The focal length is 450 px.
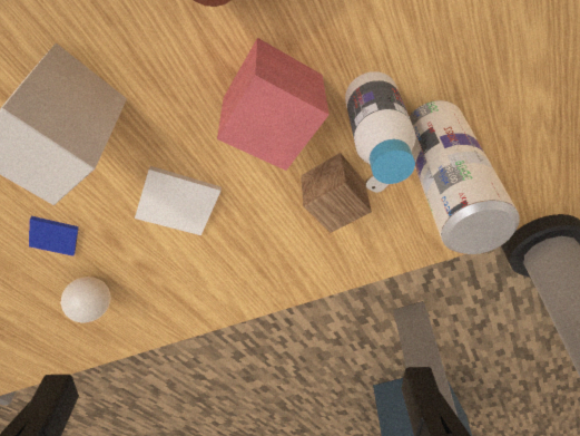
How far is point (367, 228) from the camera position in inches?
19.50

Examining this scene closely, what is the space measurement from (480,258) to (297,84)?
159.1 centimetres

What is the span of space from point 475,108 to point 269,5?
0.656 feet

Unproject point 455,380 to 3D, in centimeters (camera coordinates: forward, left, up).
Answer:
(246.4, -90.8, -88.7)

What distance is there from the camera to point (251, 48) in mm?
347

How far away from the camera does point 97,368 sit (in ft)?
7.321

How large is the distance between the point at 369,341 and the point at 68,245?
6.034ft

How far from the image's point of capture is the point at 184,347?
211.7cm

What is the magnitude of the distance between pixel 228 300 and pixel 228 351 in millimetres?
1674

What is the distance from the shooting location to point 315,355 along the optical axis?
7.253ft

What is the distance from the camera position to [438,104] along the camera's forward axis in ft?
1.228

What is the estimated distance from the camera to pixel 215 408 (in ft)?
8.563

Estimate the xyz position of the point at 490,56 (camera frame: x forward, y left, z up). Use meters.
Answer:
(0.356, -0.162, 0.131)

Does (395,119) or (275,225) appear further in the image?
(275,225)

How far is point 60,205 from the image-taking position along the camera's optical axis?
45.9 cm
